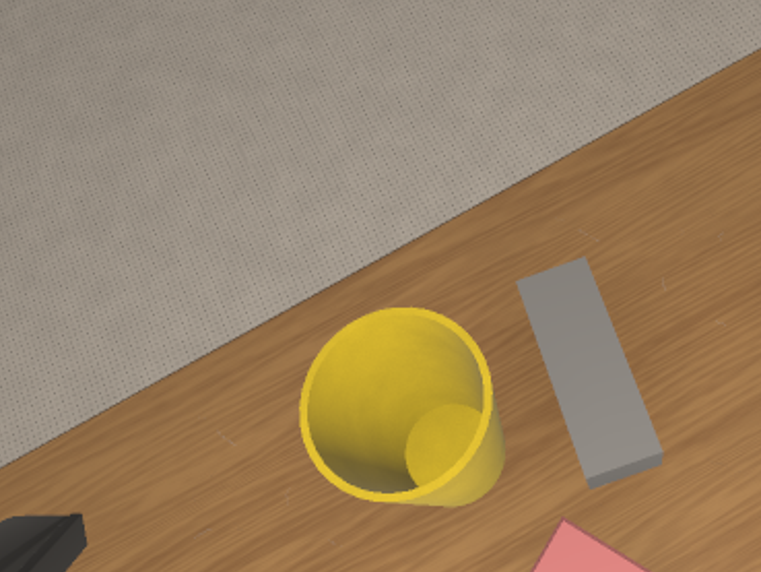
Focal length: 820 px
The arm's lateral step to align the jaws with the cup is 47 mm left.
Seen from the wrist camera, the block at <590, 374> is offset from the fingertips by 37 mm right.
To grasp point <698, 405>, the jaws have to slide right.
